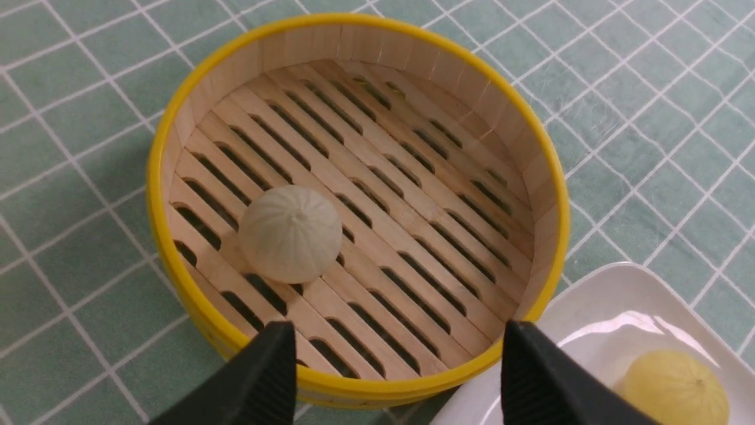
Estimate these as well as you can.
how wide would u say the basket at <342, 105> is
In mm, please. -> Approx. 216 millimeters.
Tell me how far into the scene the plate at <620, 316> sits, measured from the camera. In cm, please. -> Approx. 32.5 centimeters.
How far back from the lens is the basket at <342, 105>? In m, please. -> Approx. 0.335 meters.
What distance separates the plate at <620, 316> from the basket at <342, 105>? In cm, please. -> Approx. 21.4 centimeters.
